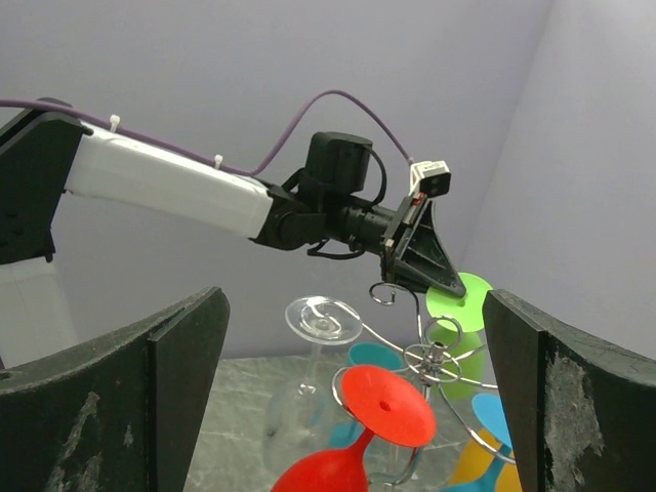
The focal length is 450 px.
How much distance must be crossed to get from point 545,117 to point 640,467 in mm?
912

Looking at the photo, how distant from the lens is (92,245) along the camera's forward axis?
27.73 inches

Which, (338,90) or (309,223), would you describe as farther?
(338,90)

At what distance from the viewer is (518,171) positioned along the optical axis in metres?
0.89

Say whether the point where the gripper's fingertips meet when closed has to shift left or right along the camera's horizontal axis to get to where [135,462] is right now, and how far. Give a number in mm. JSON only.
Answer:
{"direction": "left", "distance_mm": 49}

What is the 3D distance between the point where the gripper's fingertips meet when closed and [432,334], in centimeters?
30.8

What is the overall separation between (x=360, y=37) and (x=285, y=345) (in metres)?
0.60

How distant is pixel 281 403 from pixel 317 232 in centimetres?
18.6

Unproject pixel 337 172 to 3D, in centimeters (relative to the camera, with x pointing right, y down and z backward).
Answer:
(1.1, -8.0, -48.8)

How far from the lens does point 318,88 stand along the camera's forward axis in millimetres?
730

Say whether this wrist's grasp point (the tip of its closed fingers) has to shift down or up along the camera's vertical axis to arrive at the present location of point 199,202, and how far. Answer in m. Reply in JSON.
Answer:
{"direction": "up", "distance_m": 0.058}

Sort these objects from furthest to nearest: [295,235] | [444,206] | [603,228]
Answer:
[444,206] > [603,228] > [295,235]

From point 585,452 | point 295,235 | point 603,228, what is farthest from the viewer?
point 603,228

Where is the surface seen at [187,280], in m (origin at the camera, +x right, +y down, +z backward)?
(-0.238, 0.058, -0.785)

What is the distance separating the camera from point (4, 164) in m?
0.33

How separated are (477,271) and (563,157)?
31.1cm

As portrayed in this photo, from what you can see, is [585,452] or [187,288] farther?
[187,288]

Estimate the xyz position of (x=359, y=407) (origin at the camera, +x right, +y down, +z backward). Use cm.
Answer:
(2.2, 10.9, -30.0)

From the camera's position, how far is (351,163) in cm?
48.8

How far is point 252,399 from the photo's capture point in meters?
0.77

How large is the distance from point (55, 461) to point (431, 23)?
2.718ft

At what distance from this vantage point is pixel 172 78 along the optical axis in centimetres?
64.8

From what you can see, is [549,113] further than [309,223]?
Yes

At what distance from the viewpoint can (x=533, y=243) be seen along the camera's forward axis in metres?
0.84

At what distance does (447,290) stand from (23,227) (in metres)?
0.38

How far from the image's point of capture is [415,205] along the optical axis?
50.0 cm

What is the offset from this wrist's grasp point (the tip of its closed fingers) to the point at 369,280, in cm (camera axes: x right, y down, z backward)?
(8.0, 5.4, -79.0)
